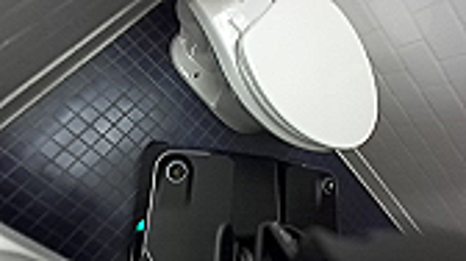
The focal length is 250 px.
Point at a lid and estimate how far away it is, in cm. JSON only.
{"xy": [303, 59], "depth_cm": 61.3}
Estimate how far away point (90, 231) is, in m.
0.829
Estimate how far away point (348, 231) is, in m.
1.317
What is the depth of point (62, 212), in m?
0.802
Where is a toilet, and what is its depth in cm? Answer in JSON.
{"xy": [270, 62], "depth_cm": 58.5}
